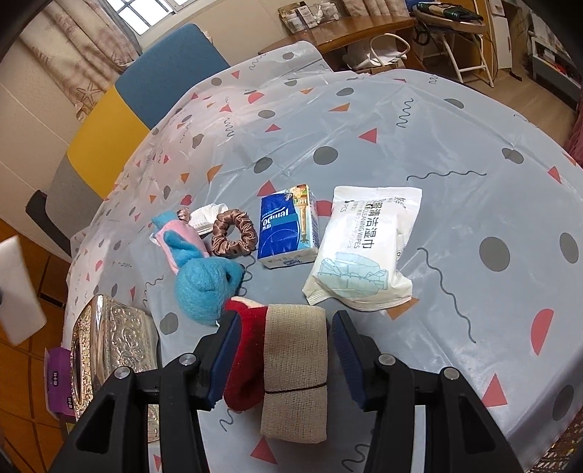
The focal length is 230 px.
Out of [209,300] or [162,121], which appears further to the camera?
[162,121]

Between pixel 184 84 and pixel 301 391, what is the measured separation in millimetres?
936

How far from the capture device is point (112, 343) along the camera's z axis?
172 millimetres

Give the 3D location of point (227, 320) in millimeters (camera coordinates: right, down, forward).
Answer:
(-31, 41, 104)

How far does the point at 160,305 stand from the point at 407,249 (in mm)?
308

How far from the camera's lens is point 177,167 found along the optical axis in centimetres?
41.7

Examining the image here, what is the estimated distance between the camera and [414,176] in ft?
0.671

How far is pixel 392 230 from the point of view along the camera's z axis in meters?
0.156

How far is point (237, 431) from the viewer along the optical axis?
149 millimetres

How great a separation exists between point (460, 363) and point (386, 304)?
0.076 meters

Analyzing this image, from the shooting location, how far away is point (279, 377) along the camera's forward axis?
13.9 cm

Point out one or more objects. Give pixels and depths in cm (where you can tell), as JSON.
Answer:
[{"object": "purple pack", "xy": [57, 381]}, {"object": "blue tissue pack", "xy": [286, 226], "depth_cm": 21.0}, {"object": "grey patterned plastic cloth", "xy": [440, 143], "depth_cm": 20.8}, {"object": "white wipes pack", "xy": [362, 251], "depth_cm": 15.8}, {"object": "gold box", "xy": [108, 351], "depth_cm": 16.0}, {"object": "brown scrunchie", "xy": [233, 233], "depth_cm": 28.0}]

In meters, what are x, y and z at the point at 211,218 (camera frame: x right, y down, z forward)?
(-0.105, -0.024, 0.290)

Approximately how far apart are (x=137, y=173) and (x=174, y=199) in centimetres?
41.7

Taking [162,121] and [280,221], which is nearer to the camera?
[280,221]

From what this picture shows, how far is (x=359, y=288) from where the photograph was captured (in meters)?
0.152

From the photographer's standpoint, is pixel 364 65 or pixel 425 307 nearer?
pixel 425 307

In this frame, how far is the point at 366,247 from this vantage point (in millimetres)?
158
